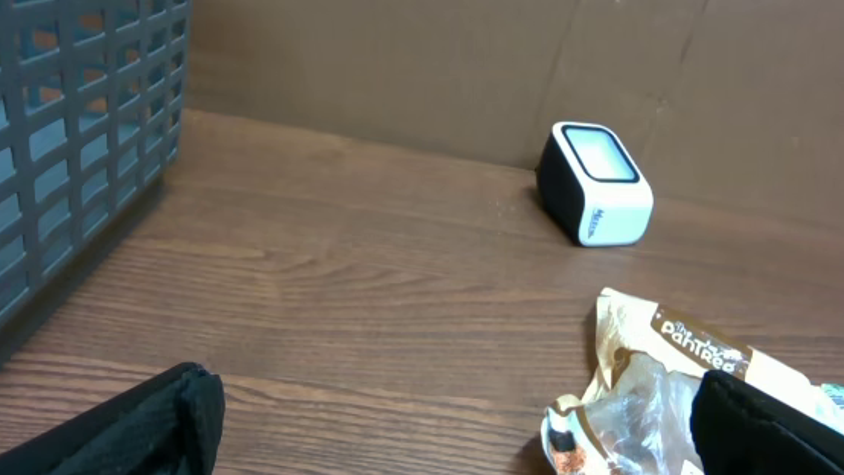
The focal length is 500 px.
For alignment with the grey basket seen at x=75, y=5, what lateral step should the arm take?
Left 0.171 m

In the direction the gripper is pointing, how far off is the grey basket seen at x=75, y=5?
About 0.171 m

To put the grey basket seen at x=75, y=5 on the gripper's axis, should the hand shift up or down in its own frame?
Up

